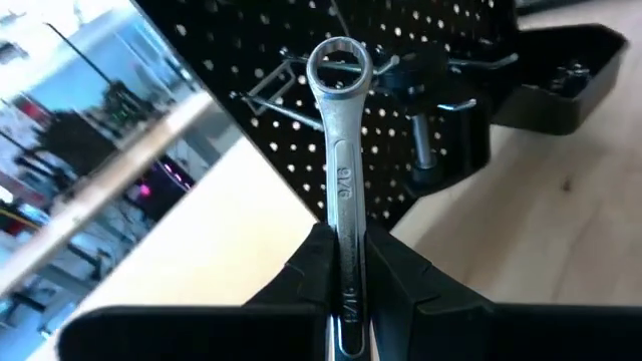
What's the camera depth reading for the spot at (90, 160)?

2.46 m

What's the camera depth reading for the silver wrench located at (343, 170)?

0.10 m

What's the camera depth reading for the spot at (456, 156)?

0.23 m

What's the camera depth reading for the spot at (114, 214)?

2.54 m

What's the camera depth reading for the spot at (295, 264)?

0.07 m

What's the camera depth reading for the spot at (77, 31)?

3.02 m

